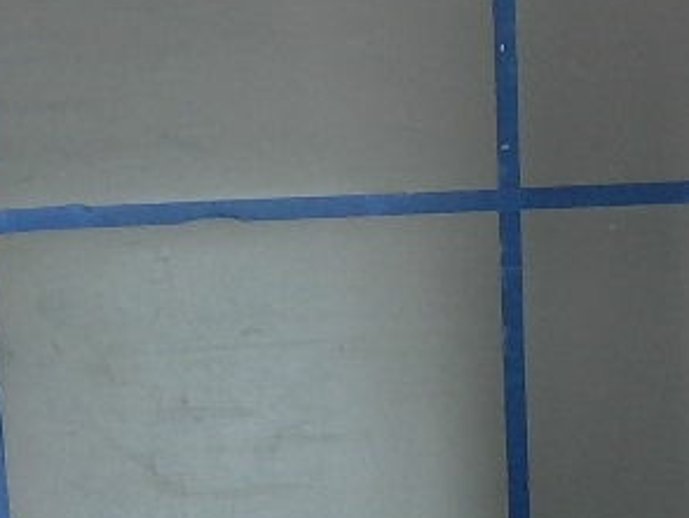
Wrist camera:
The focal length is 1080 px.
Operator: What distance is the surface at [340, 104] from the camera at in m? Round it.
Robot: 0.48 meters.
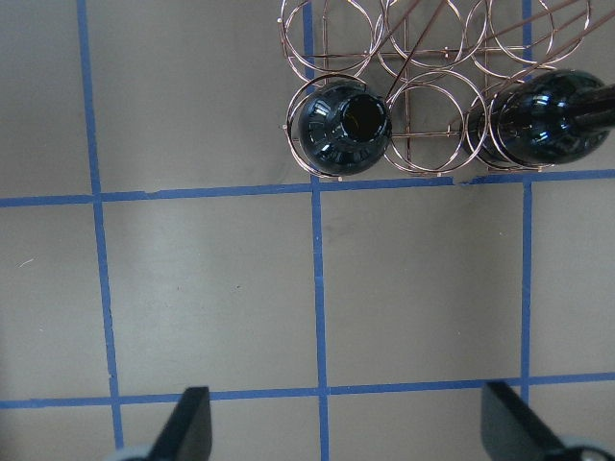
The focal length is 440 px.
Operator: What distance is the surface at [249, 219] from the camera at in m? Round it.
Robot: 0.50 meters.
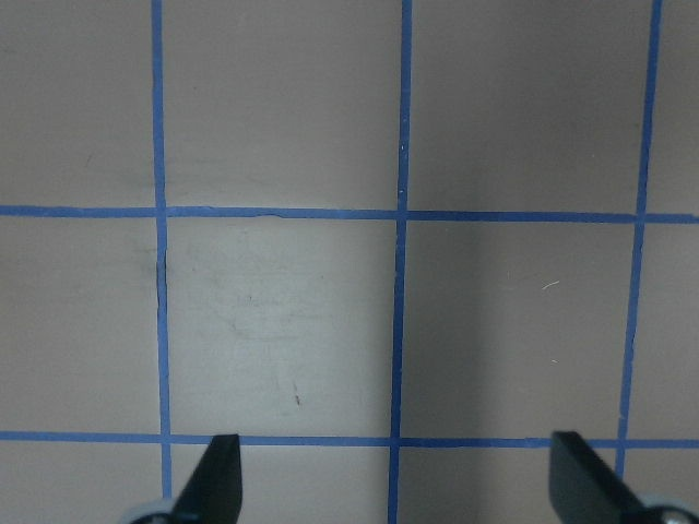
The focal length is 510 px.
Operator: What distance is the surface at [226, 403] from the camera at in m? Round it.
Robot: 0.53 meters.
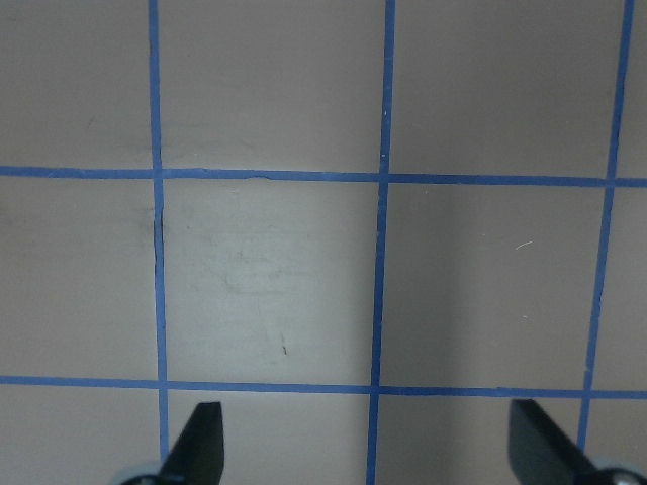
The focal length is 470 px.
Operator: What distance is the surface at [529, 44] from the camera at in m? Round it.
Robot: 0.48 meters.
